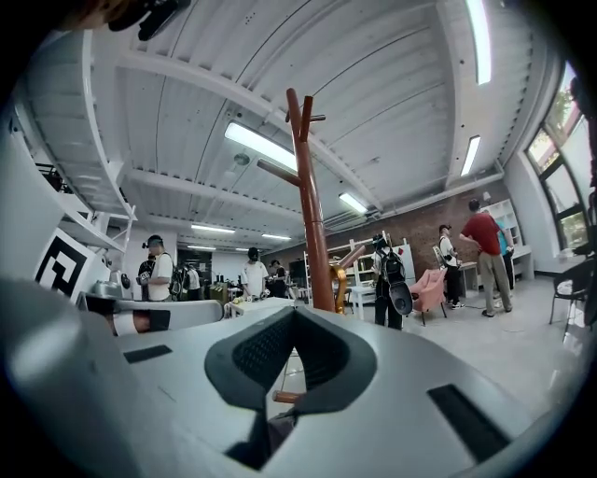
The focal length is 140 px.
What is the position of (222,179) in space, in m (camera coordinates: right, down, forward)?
(-1.452, -1.115, 2.420)

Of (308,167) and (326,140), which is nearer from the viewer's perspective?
(308,167)

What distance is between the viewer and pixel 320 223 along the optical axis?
0.22 metres

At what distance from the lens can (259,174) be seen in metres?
2.45

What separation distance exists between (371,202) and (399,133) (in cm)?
189.8

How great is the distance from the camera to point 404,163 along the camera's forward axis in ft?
7.16

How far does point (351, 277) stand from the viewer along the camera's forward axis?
4012 mm

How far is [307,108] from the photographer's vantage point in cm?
21.4

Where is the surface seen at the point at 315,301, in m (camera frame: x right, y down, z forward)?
(0.026, 0.092, 0.193)

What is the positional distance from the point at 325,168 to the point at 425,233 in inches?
125.02

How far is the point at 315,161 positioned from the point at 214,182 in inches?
78.20

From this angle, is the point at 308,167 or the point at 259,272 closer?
the point at 308,167

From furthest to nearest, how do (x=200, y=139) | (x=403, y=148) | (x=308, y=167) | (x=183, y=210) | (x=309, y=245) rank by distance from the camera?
(x=183, y=210)
(x=403, y=148)
(x=200, y=139)
(x=308, y=167)
(x=309, y=245)

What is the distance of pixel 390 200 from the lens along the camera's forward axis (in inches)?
140.55

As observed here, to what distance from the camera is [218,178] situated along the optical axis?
237.2cm

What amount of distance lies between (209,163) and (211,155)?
207 millimetres

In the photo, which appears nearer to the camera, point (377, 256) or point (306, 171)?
point (306, 171)

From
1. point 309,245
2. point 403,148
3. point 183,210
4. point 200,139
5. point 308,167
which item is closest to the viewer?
point 309,245

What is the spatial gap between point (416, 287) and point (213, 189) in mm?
4506

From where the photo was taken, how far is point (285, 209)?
13.012ft

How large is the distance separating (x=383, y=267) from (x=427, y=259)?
7.861ft

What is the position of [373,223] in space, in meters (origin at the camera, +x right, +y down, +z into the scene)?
(2.364, -0.440, 4.103)

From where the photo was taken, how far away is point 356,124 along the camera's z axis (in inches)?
59.89
